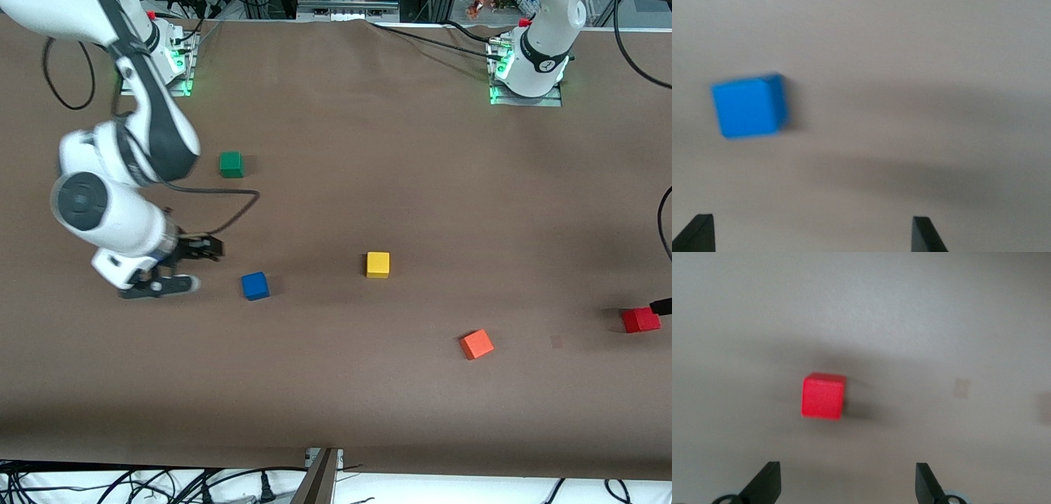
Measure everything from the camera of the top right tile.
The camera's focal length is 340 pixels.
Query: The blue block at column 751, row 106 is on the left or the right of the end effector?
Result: left
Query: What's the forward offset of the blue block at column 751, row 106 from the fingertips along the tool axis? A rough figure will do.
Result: 13 cm
